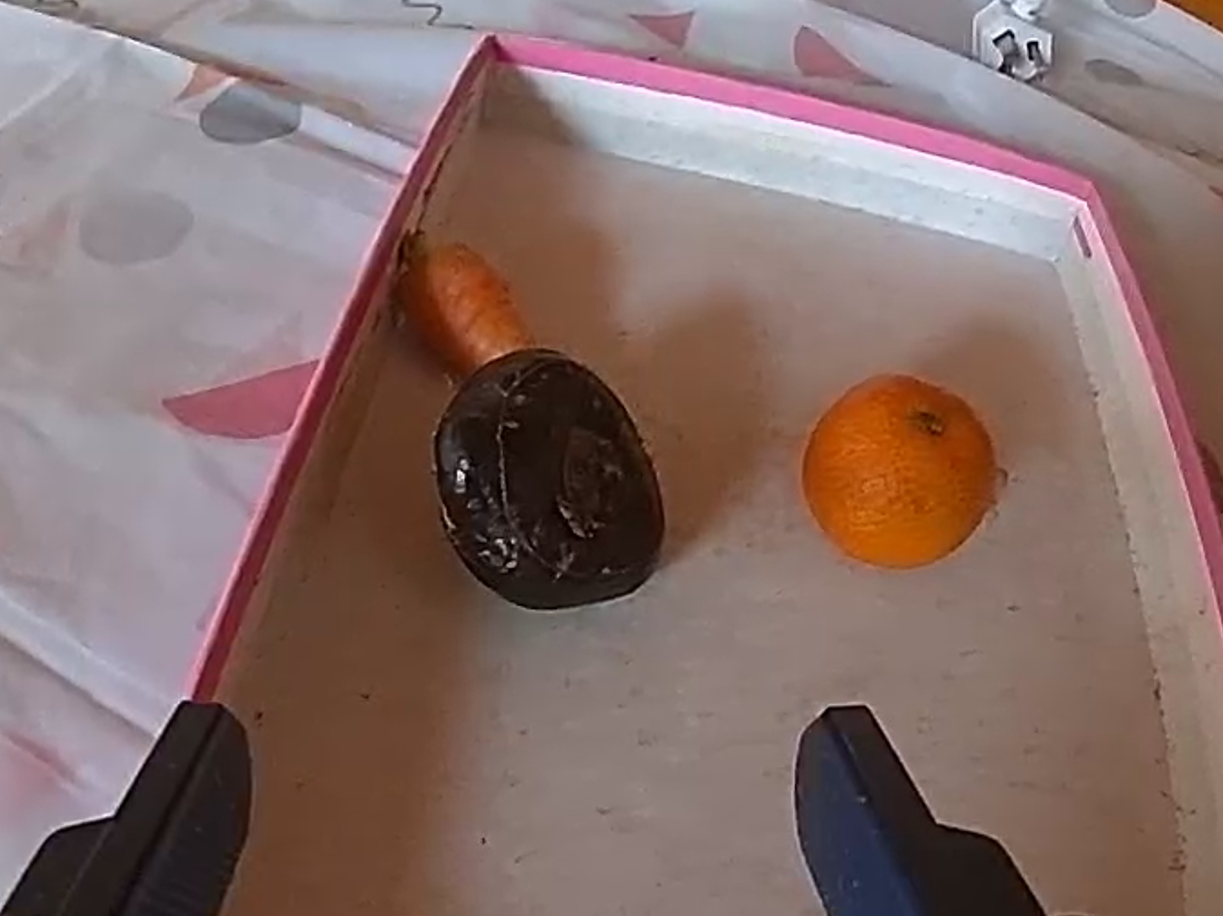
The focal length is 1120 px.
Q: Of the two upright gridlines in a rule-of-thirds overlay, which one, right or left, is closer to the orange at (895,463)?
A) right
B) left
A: A
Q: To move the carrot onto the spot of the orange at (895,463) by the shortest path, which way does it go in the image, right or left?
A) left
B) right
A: B
